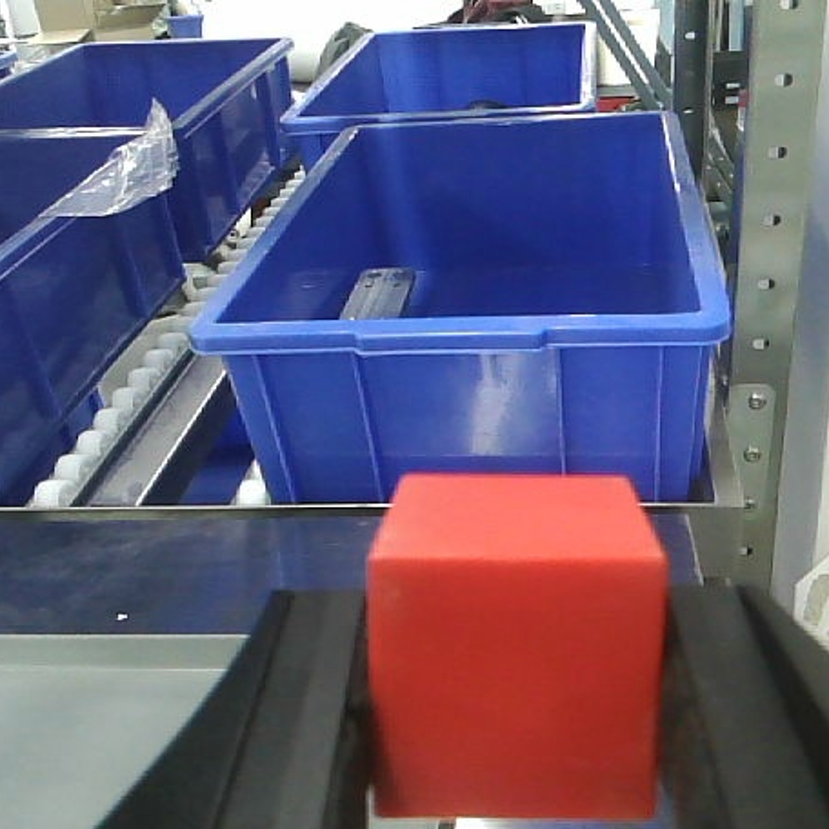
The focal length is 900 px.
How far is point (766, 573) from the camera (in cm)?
83.5
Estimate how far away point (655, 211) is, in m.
0.913
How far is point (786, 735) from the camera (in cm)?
8.5
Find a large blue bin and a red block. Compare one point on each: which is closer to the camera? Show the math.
Large blue bin: pixel (559, 331), depth ≈ 55.7 cm
Red block: pixel (519, 586), depth ≈ 9.5 cm
Comparison: 9.5 < 55.7
Closer to the camera: red block
